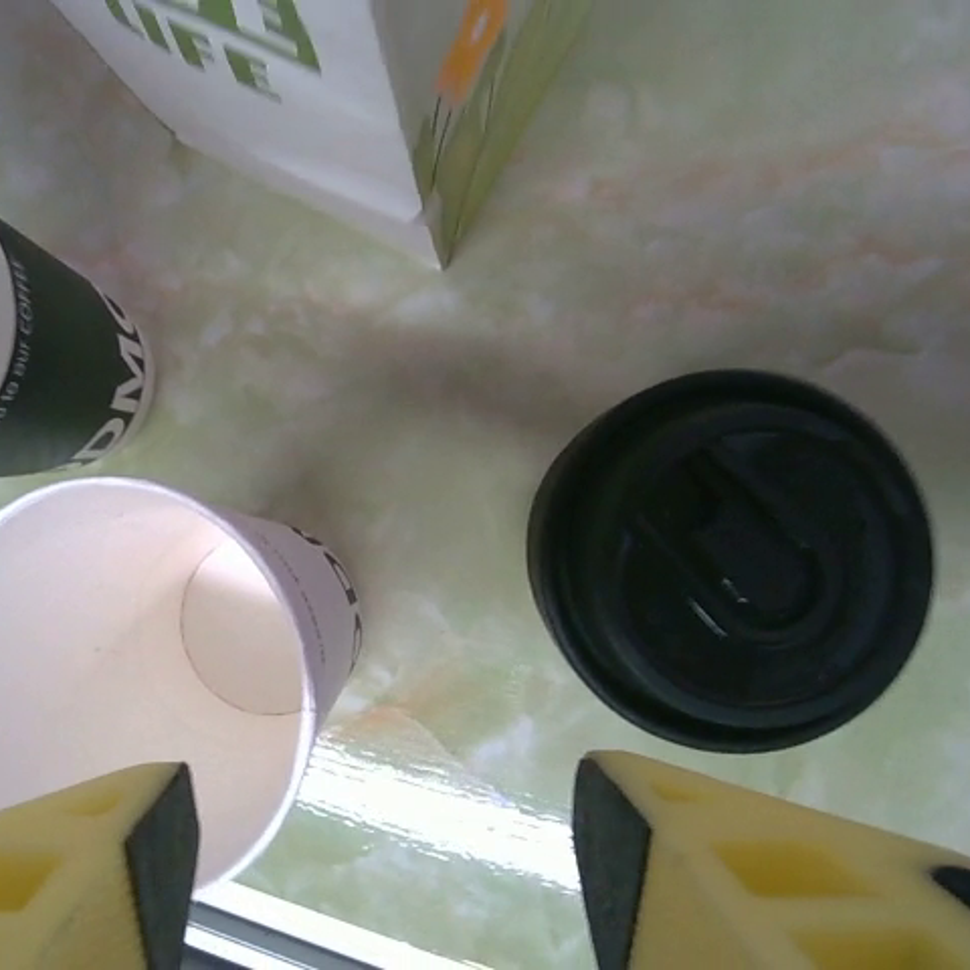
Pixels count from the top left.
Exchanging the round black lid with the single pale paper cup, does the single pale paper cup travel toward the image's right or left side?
right

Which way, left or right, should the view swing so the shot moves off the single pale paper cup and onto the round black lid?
right

